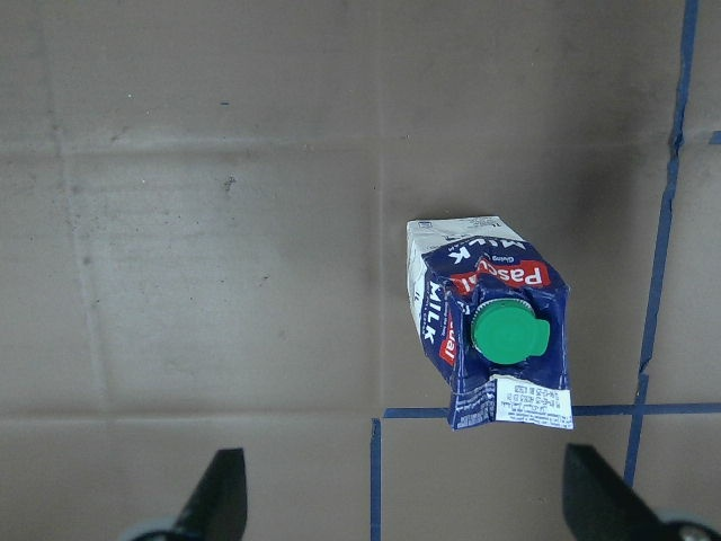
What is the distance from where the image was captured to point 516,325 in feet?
0.802

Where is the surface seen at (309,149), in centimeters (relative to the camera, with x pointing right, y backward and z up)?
(-4.0, -40.1, 9.4)

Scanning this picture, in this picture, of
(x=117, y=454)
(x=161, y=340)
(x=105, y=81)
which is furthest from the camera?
(x=117, y=454)

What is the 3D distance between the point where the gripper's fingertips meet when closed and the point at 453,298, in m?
0.105

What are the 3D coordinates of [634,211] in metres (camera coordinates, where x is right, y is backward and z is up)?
(0.216, -0.413, 0.048)

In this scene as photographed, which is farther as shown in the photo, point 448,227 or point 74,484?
point 74,484

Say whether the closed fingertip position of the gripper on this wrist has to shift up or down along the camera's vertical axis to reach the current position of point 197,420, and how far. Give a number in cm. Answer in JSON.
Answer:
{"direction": "down", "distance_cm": 7.4}

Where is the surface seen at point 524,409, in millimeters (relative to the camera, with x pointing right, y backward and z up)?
(80, -258, -68)

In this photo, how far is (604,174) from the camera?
406 millimetres

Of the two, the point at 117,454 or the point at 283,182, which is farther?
the point at 117,454

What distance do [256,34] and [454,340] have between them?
0.271 meters

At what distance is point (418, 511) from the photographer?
489 millimetres

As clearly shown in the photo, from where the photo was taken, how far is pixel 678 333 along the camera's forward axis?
0.440m

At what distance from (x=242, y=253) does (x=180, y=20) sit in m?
0.176

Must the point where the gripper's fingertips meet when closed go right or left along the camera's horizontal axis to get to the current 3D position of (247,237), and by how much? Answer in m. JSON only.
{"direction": "left", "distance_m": 0.104}

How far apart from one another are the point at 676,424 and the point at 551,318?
0.309 m

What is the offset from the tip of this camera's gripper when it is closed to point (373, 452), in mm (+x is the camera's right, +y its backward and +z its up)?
(-2, -312, -105)

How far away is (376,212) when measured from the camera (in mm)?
414

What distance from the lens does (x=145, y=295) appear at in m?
0.433

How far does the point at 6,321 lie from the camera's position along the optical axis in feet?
1.441

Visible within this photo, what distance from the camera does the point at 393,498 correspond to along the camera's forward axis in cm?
48.5

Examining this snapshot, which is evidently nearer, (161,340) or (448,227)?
(448,227)

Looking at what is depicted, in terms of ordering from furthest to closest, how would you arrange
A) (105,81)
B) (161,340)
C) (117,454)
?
(117,454) → (161,340) → (105,81)

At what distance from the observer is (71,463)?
476mm

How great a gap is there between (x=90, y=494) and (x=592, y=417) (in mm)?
463

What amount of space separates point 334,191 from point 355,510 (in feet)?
0.975

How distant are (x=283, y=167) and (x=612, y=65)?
25.6 centimetres
